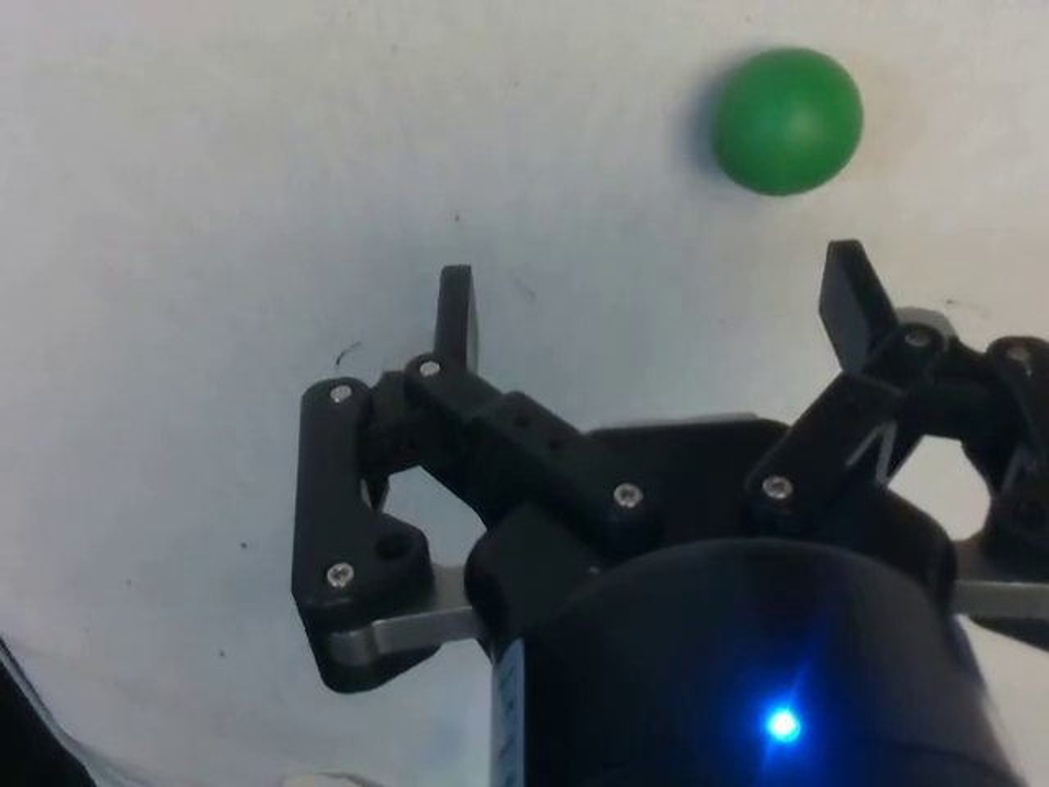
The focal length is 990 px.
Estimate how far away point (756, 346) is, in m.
0.374
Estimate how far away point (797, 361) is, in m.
0.376
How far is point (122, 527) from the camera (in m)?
0.467
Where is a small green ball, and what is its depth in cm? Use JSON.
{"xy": [789, 110], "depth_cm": 28.0}
